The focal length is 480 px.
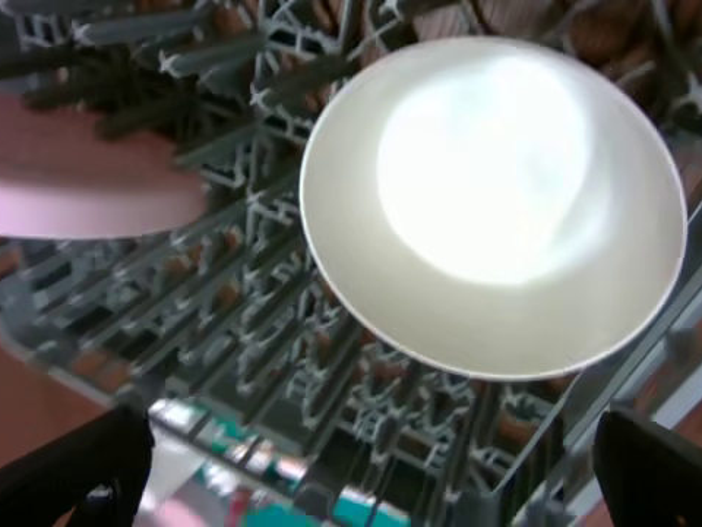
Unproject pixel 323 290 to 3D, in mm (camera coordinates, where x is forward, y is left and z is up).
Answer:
(370, 20, -21)

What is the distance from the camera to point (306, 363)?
422 mm

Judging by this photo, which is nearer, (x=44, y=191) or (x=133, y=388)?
(x=44, y=191)

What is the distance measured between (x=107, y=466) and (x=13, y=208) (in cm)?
15.1

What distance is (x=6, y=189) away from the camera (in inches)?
7.45

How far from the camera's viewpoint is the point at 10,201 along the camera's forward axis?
0.625ft

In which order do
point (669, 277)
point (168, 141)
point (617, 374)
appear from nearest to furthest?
point (669, 277), point (617, 374), point (168, 141)

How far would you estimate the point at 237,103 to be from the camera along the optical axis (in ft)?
1.030

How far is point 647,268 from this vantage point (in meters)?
0.143

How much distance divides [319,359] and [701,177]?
0.305 metres

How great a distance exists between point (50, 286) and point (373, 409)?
331 millimetres

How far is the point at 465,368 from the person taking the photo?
18.2cm

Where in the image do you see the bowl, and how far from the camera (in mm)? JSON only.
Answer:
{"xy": [495, 205], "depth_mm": 186}

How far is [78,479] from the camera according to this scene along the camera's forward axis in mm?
76

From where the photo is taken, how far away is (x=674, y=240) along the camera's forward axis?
0.132 metres

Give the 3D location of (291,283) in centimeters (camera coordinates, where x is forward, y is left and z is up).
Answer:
(35.0, 4.3, -1.4)

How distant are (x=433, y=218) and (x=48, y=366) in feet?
1.369

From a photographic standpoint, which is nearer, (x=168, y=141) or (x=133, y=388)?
(x=168, y=141)
